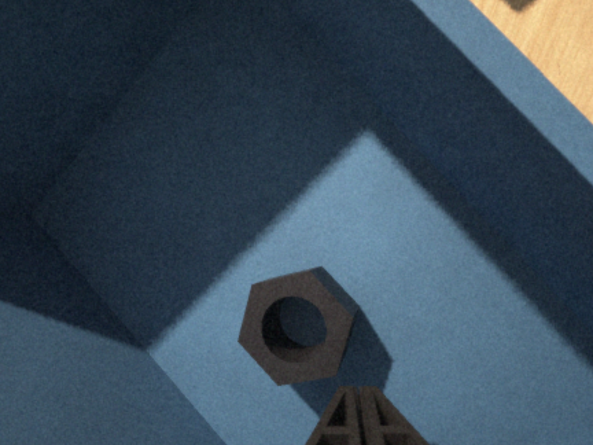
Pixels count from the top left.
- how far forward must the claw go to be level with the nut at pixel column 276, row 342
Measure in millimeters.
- 27 millimeters
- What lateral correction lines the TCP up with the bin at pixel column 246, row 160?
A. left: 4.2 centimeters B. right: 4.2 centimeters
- A
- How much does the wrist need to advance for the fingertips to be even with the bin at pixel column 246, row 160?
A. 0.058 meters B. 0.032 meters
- A
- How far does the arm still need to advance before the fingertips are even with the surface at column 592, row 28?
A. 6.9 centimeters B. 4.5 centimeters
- B
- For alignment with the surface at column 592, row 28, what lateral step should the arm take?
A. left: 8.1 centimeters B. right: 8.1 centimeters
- B
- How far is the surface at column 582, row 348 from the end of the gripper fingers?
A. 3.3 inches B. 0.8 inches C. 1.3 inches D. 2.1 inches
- A
